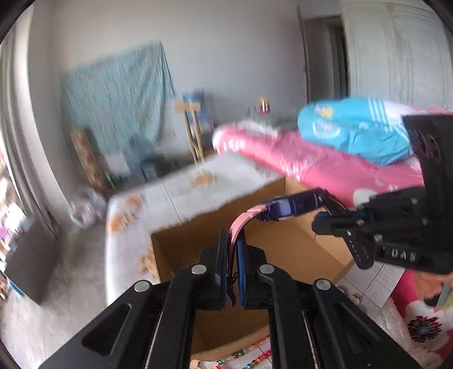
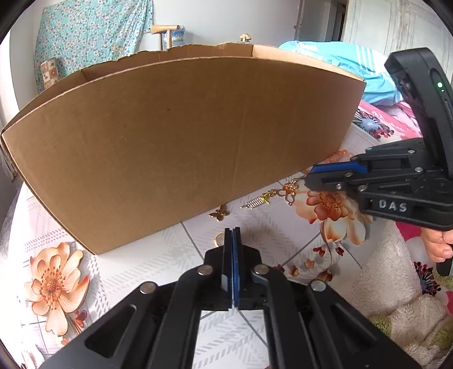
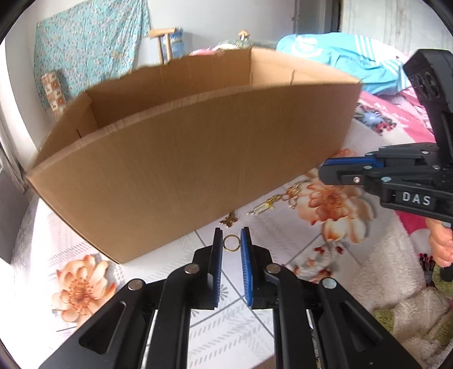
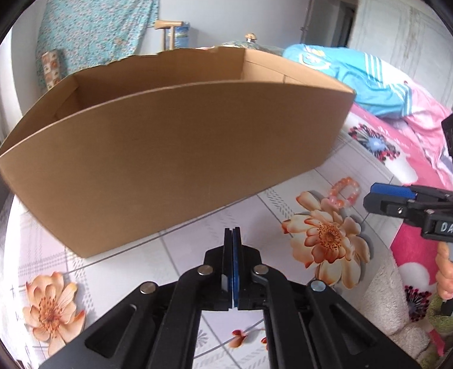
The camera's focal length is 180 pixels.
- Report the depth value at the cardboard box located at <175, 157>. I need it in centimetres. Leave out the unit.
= 9.6
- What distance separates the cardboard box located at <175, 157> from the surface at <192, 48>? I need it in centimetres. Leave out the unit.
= 24.0
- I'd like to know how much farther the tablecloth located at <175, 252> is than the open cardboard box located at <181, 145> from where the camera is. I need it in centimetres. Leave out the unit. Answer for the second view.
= 3.2
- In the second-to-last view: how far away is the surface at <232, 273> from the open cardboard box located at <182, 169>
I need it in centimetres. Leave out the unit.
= 8.8
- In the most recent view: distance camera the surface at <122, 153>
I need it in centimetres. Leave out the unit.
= 7.6
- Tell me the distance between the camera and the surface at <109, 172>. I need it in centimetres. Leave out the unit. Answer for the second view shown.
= 7.5
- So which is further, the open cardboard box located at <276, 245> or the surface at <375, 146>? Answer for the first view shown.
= surface at <375, 146>
